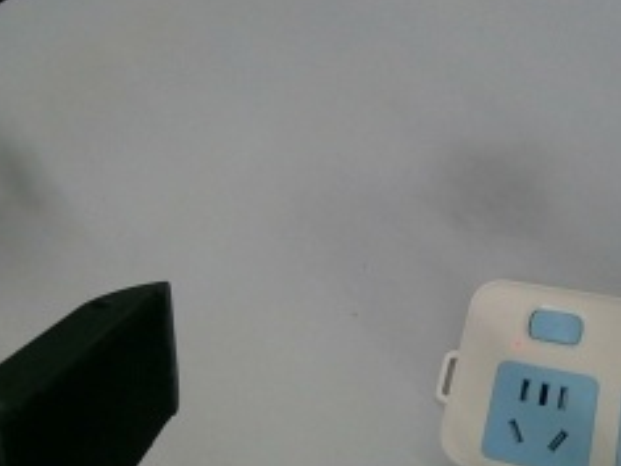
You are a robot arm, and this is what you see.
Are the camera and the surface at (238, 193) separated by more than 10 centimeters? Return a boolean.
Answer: True
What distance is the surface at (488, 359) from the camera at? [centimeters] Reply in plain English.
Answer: The distance between the lens and the surface at (488, 359) is 19.6 centimeters.
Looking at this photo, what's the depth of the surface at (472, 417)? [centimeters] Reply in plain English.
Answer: The camera sees the surface at (472, 417) at a depth of 18.8 centimeters.
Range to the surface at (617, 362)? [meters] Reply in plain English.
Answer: The surface at (617, 362) sits 0.180 meters from the camera.
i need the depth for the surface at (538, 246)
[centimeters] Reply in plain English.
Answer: From the viewpoint of this photo, the surface at (538, 246) is 23.9 centimeters away.
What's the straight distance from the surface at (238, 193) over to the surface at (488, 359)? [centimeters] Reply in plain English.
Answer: Going straight from the surface at (238, 193) to the surface at (488, 359) covers 16.7 centimeters.
